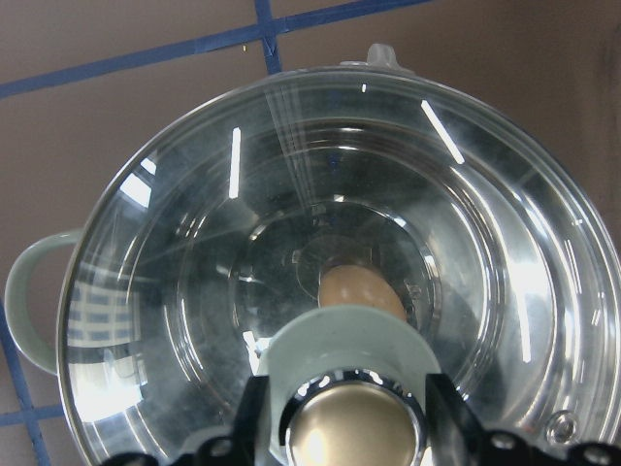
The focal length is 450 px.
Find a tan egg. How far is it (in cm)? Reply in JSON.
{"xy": [345, 283], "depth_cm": 27.0}
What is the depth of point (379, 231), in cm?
27.7
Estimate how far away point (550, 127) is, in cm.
30.6
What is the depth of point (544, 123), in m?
0.306
